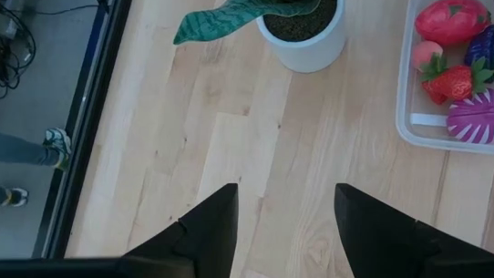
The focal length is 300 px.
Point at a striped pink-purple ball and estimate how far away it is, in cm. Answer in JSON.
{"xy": [481, 116], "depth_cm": 27.5}
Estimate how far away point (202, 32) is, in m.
0.20
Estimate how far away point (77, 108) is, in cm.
169.0
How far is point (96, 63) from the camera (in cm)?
46.8
